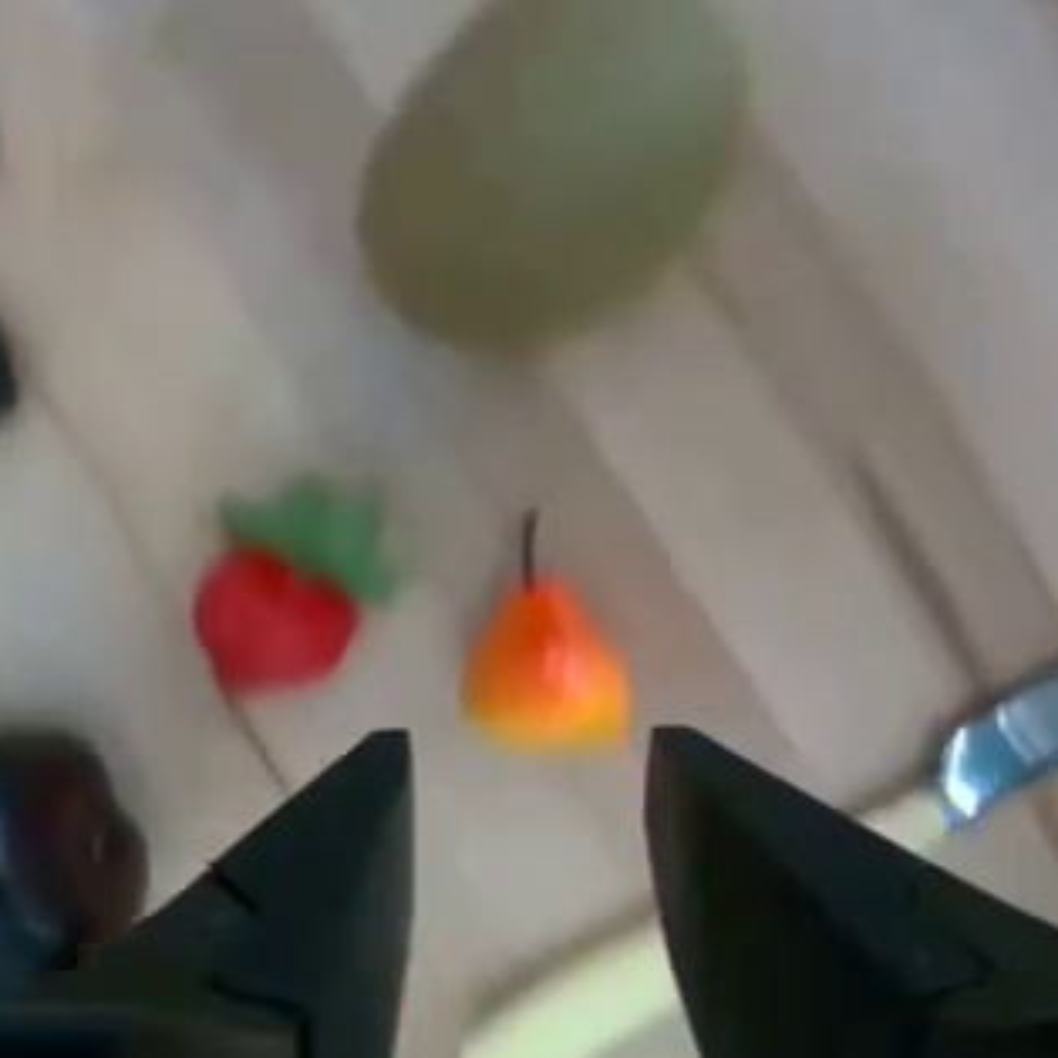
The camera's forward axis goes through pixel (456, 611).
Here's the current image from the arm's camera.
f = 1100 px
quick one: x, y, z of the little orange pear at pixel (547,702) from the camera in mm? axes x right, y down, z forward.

(18, 19, 202)

